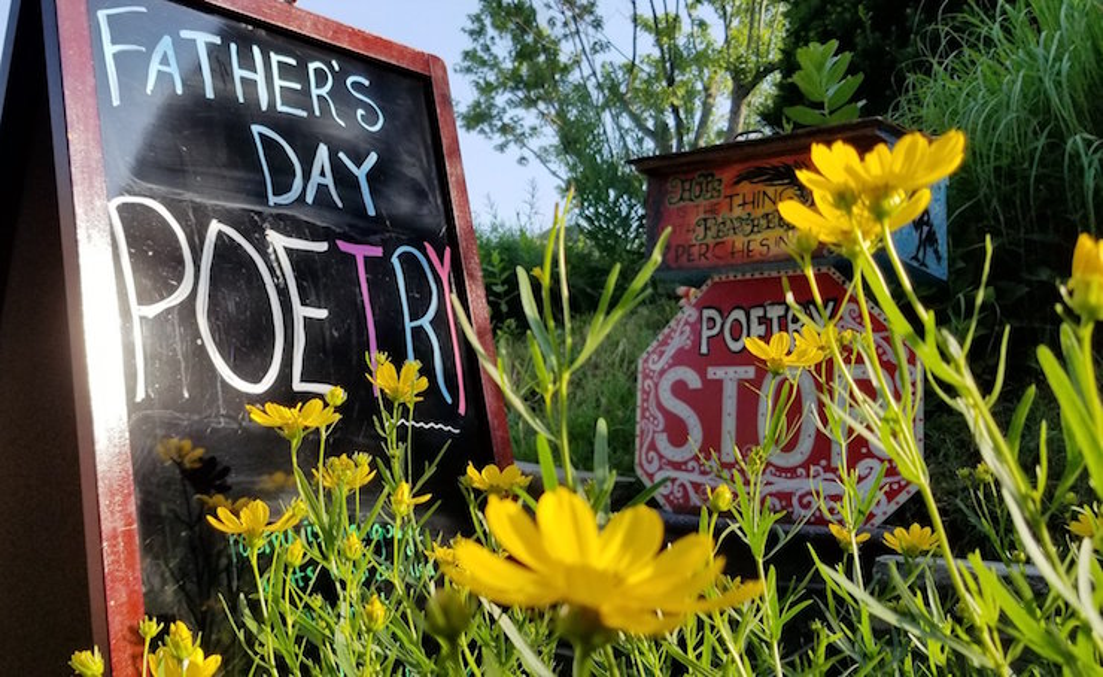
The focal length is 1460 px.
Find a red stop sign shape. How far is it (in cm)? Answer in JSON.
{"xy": [735, 412], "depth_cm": 232.0}
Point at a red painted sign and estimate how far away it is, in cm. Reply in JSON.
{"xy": [751, 196], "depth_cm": 229.2}
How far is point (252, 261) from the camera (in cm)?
180.9
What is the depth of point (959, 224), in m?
2.80
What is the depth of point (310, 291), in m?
1.86
